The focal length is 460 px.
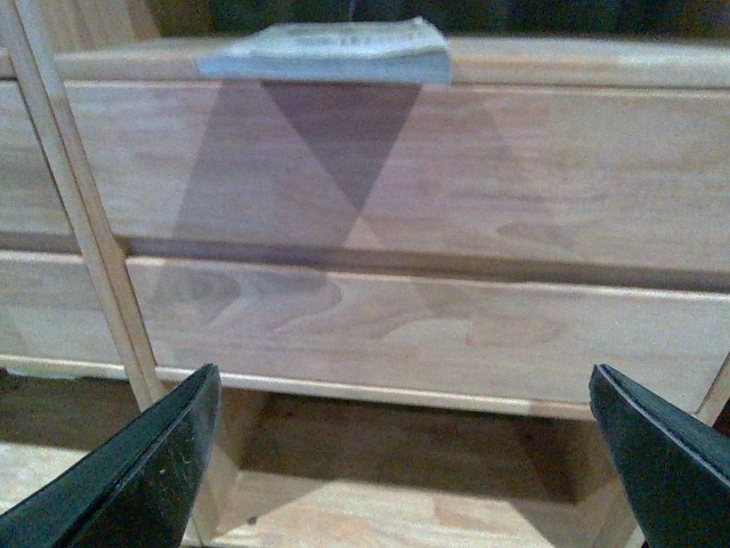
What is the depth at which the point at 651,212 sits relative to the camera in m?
0.337

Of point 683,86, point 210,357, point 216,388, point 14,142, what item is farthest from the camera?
point 210,357

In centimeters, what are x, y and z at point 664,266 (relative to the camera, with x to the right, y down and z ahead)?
(23.8, -1.0, 35.8)

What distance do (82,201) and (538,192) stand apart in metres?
0.384

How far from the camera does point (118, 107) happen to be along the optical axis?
35.4 cm

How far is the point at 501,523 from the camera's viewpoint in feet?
2.212

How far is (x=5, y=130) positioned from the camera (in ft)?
1.226

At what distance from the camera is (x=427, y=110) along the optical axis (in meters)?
0.321

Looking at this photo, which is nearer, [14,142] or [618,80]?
[618,80]

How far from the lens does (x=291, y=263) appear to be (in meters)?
0.405

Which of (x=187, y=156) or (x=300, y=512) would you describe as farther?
(x=300, y=512)

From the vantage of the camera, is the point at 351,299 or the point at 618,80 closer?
the point at 618,80

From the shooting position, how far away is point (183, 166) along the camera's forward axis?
0.368 m

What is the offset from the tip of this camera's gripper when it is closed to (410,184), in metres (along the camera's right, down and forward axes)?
(0.027, -0.096, 0.249)

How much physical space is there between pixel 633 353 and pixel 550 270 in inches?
4.84

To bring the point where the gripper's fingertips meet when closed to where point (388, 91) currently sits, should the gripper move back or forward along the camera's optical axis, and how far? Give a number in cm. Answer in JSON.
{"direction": "forward", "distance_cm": 22.0}

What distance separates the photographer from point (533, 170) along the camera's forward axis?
0.336m

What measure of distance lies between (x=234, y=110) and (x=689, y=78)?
1.031 ft

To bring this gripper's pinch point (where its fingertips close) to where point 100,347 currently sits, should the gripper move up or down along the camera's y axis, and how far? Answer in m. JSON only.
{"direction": "down", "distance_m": 0.053}

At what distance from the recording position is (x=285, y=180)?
1.182ft

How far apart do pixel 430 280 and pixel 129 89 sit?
0.927ft

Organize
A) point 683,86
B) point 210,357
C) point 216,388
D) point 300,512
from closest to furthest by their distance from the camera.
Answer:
point 216,388 < point 683,86 < point 210,357 < point 300,512

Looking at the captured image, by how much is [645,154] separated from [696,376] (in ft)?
0.753

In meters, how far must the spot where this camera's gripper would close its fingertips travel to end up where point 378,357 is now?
0.358

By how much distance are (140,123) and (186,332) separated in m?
0.211

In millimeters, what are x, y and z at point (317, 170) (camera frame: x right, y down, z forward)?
(-37, -85, 354)

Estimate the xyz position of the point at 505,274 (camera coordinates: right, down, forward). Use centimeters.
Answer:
(11.8, -0.4, 38.2)
